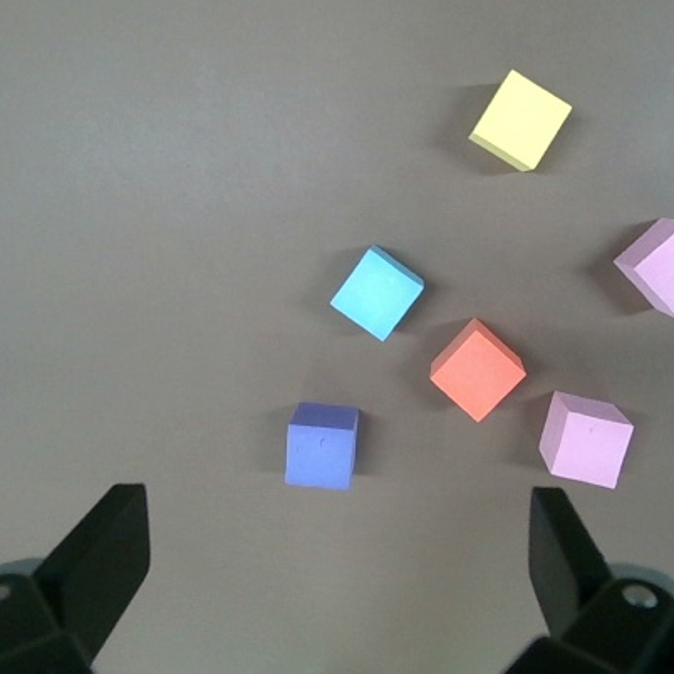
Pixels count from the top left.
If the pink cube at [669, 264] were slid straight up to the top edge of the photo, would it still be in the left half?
no

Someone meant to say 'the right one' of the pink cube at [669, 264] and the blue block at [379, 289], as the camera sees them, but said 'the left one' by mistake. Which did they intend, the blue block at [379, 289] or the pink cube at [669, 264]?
the pink cube

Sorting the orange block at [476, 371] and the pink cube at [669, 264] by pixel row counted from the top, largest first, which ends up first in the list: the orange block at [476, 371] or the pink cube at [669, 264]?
the orange block

